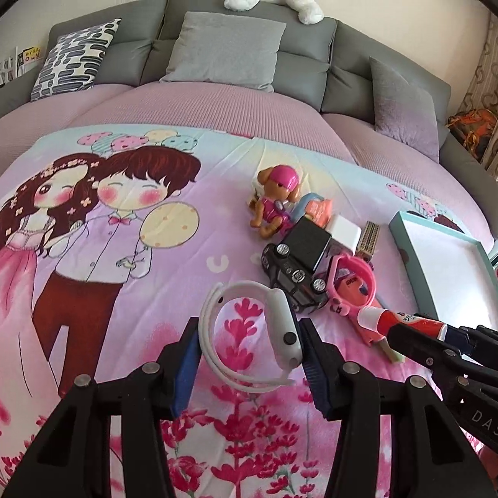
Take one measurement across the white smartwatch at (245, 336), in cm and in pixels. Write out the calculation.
Actual size ≈ 4.6 cm
Opposite edges: (201, 350), (294, 322)
Size in the image = √((294 - 201)² + (350 - 322)²) = 97 px
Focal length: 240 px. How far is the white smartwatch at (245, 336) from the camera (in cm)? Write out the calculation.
Distance = focal length × actual size / size in the image = 240 × 4.6 / 97 = 11.4 cm
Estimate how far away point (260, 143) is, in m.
0.37
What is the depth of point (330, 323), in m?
0.20
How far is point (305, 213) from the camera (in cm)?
26.0
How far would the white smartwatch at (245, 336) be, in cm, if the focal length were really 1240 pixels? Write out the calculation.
Distance = focal length × actual size / size in the image = 1240 × 4.6 / 97 = 58.8 cm
